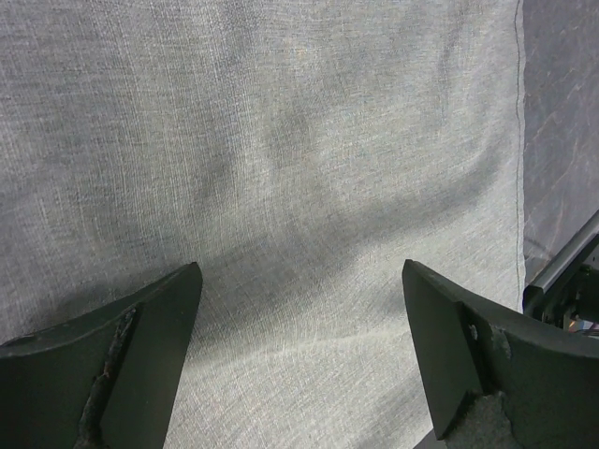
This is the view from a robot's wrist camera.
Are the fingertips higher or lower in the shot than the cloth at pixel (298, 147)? lower
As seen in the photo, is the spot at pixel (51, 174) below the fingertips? no
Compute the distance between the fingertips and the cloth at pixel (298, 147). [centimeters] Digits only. 6.2
